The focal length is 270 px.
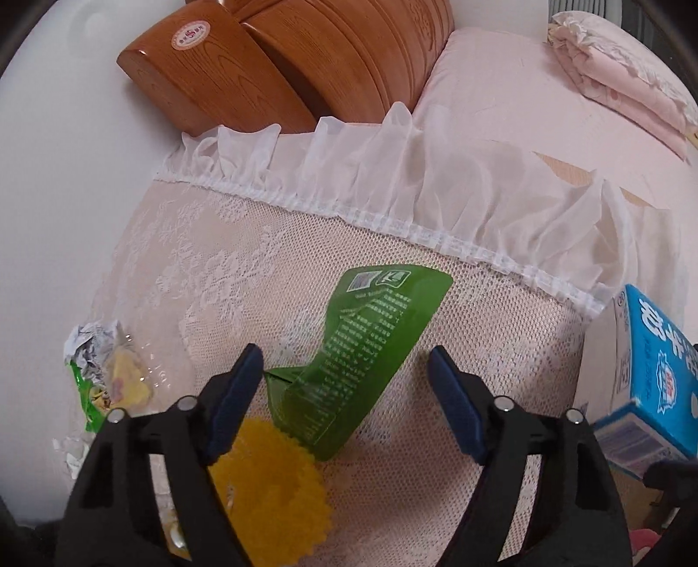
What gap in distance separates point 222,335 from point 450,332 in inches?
5.63

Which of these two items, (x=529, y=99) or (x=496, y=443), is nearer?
(x=496, y=443)

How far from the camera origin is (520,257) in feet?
0.391

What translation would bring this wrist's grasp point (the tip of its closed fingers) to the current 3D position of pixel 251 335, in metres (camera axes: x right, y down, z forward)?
(-0.058, -0.003, 0.029)

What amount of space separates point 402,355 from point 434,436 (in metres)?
0.050

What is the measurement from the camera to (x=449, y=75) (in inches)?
25.44

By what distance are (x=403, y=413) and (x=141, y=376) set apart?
212mm

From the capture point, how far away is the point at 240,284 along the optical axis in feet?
0.584

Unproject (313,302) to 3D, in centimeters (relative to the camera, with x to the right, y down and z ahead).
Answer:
(-1.7, 1.1, 15.4)

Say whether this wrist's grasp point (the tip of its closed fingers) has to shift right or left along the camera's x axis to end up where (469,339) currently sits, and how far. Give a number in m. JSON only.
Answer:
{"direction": "right", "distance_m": 0.062}

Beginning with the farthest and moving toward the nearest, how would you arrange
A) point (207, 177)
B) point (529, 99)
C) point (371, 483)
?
point (529, 99)
point (207, 177)
point (371, 483)

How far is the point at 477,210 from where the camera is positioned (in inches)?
5.21

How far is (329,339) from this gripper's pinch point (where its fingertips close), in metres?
0.025

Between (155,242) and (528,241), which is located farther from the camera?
(155,242)

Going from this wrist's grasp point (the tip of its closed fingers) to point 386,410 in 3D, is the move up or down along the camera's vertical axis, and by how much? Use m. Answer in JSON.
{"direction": "down", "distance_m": 0.027}

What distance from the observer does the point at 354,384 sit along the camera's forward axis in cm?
10.2

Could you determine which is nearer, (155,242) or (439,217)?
(439,217)

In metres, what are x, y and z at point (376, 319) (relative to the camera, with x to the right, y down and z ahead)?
(0.013, 0.014, 0.104)

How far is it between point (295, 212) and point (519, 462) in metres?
0.186

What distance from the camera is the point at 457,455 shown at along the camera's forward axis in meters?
0.101

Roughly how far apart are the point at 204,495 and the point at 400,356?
0.272 ft

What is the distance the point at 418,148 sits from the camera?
145mm

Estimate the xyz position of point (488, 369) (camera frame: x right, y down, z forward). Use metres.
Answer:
(0.069, 0.041, 0.111)

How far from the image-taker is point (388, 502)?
10.2cm

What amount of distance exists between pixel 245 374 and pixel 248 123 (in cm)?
32.1

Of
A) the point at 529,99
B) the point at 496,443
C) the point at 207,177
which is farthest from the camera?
the point at 529,99

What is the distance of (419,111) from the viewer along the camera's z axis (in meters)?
0.604
